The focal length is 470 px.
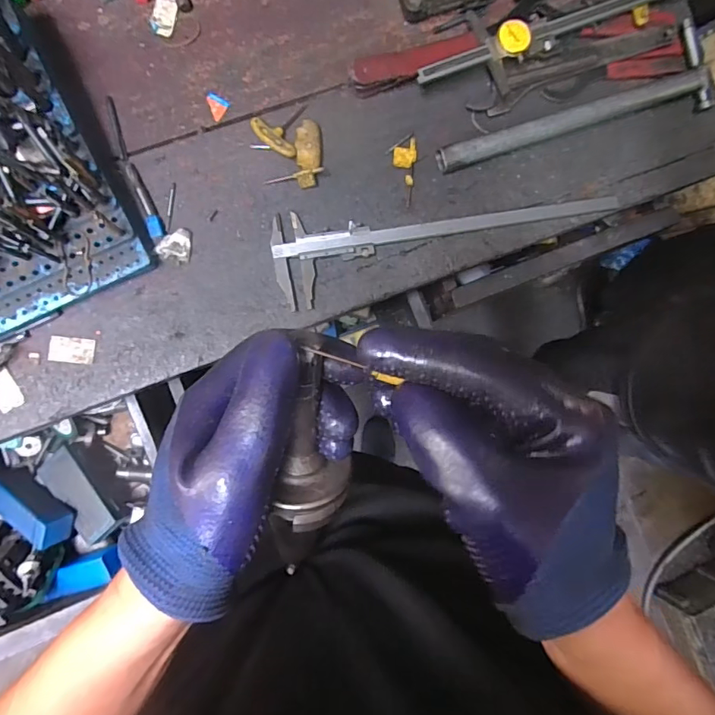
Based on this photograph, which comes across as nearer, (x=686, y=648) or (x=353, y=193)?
(x=353, y=193)

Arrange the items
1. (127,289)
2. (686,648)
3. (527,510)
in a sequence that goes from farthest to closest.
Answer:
(686,648) > (127,289) > (527,510)

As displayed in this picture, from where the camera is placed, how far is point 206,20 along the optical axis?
1.675ft

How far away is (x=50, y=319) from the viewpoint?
0.480 m

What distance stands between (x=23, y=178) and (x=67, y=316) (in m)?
0.134

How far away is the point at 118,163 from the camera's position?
491 mm

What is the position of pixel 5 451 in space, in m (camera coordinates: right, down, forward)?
(-0.445, 0.119, 0.590)

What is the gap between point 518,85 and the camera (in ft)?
1.765

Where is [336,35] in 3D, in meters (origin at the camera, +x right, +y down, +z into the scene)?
(-0.023, -0.360, 0.520)

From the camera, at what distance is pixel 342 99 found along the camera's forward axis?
52.0cm

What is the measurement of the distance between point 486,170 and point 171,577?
1.695 feet

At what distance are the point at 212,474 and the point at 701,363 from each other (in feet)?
1.743

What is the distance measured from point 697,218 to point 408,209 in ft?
3.486

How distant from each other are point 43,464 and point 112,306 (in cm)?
26.0

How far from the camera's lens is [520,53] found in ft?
1.657

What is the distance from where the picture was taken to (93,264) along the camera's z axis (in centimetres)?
47.1

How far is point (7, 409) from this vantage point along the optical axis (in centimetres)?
47.4

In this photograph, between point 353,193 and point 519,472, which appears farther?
point 353,193

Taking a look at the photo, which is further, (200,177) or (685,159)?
(685,159)

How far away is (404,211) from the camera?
0.527m

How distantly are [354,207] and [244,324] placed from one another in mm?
179

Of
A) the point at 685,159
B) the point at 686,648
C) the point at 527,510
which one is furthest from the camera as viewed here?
the point at 686,648

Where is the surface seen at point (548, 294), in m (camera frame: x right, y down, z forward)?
(0.536, -0.176, 1.308)
